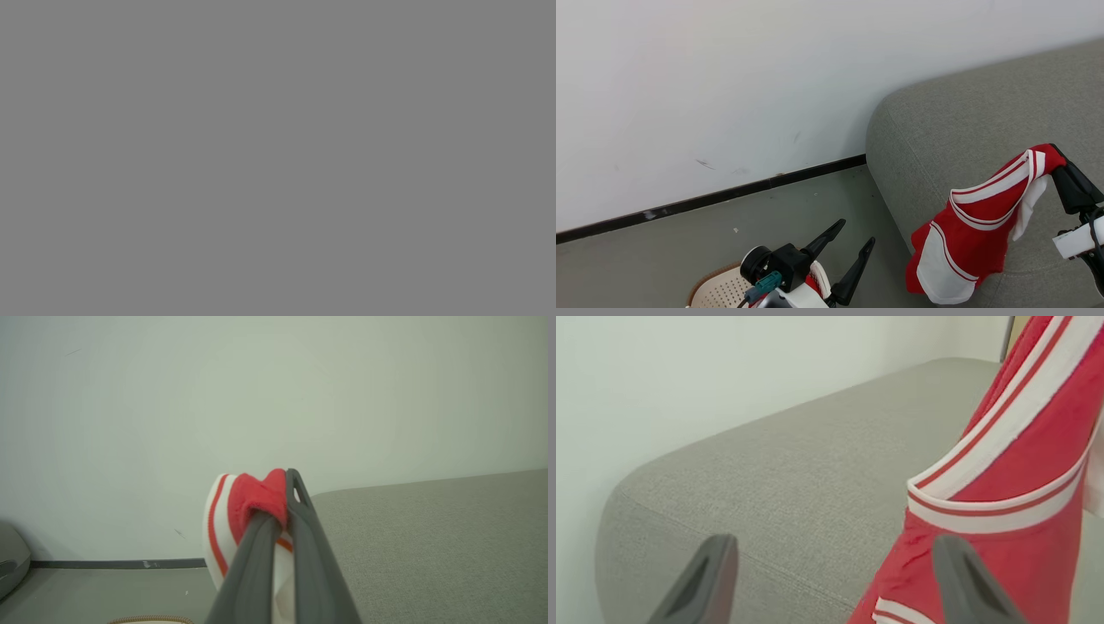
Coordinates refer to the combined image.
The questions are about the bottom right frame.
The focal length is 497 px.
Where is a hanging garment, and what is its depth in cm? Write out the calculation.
Location: (1009, 533)
Endpoints: (907, 491), (1076, 566)
Span in pixels = √((1076 − 907)² + (566 − 491)²) = 185 px
Actual span ≈ 9.6 cm
Depth = focal length × actual span ÷ span in pixels = 497 × 9.6 ÷ 185 = 25.8 cm
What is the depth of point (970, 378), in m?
1.031
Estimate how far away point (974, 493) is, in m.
0.258
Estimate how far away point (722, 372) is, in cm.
75.7
